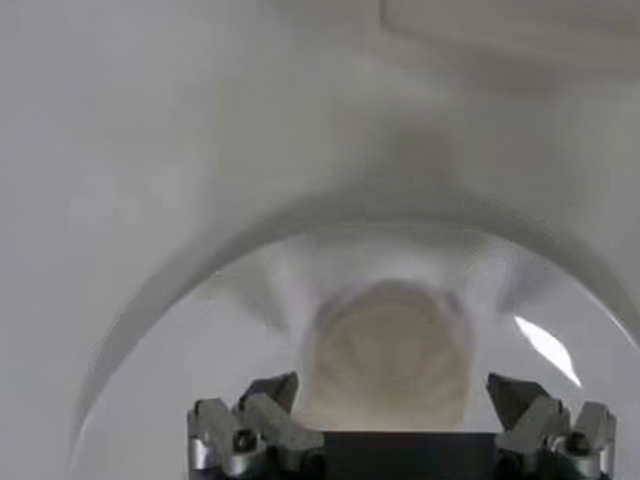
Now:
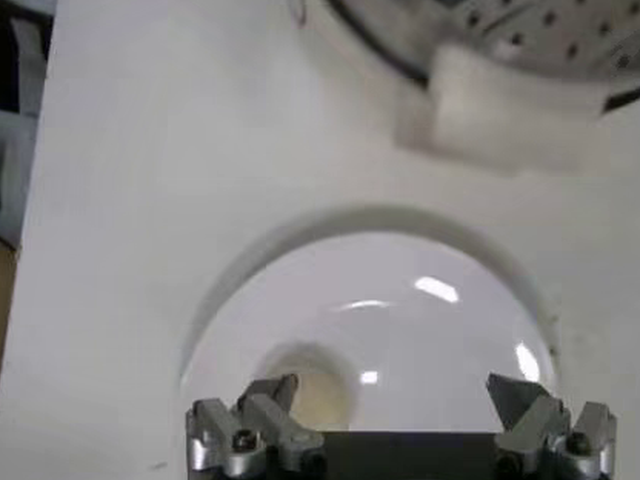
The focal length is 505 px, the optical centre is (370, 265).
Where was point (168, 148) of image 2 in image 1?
[7, 125]
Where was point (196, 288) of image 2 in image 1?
[77, 347]
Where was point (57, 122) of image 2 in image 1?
out of view
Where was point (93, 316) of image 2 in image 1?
out of view
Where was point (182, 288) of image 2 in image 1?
[54, 350]
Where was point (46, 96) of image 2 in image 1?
out of view
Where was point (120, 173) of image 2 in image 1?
out of view
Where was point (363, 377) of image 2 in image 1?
hidden
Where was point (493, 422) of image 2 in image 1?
out of view
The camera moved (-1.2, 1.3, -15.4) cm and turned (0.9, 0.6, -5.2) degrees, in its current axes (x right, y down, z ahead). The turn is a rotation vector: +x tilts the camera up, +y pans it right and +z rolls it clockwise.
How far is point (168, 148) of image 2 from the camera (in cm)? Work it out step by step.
Match in image 1: (7, 125)
Lens distortion: small
With the camera's turn undone = (7, 125) rotated by (-0.9, -0.6, 5.2) degrees = (15, 100)
Shift in x = 15 − 168 = -153 px
Pixels from centre = 15 − 370 = -355 px
Depth = (focal length × move right − pixels from centre × move ahead) / shift = (505 × (-1.2) − (-355) × (-15.4)) / (-153) = (-606 − 5467) / (-153) = -6073 / (-153) = 39.7 cm
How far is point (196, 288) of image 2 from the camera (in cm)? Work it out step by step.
Match in image 1: (77, 347)
Lens distortion: small
With the camera's turn undone = (77, 347) rotated by (-0.9, -0.6, 5.2) degrees = (63, 328)
Shift in x = 63 − 196 = -133 px
Pixels from centre = 63 − 370 = -307 px
Depth = (focal length × move right − pixels from centre × move ahead) / shift = (505 × (-1.2) − (-307) × (-15.4)) / (-133) = (-606 − 4727.8) / (-133) = -5333.8 / (-133) = 40.1 cm
